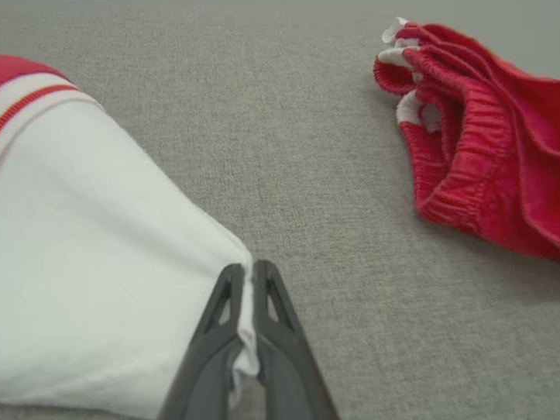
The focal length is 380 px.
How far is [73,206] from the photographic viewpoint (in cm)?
11.5

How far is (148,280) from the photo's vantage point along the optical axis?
108mm

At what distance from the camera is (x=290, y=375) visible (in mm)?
66

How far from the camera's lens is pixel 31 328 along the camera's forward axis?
0.096 m

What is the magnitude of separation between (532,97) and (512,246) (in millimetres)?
55

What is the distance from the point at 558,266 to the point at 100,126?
190mm

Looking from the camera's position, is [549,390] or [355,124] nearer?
[549,390]

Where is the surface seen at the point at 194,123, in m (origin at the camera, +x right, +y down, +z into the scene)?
(-0.042, -0.042, 0.187)

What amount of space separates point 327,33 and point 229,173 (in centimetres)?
19.4

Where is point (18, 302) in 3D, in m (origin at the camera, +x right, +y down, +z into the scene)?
(-0.075, 0.026, 0.101)

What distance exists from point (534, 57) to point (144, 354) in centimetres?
93.0

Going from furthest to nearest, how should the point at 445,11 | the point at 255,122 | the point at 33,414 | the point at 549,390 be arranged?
the point at 445,11 → the point at 255,122 → the point at 549,390 → the point at 33,414

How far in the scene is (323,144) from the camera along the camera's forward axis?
19.4 centimetres

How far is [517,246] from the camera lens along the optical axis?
6.05 inches

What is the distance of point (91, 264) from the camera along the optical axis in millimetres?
109

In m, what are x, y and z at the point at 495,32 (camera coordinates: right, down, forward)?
(0.385, -0.318, 0.741)

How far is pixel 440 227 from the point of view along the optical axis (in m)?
0.170

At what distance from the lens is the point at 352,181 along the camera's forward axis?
0.179 m

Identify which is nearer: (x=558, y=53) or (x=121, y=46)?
(x=121, y=46)

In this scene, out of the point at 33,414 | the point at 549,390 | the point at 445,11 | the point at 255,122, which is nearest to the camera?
the point at 33,414

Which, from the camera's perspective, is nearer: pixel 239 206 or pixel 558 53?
pixel 239 206

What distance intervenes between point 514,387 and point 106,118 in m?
0.165
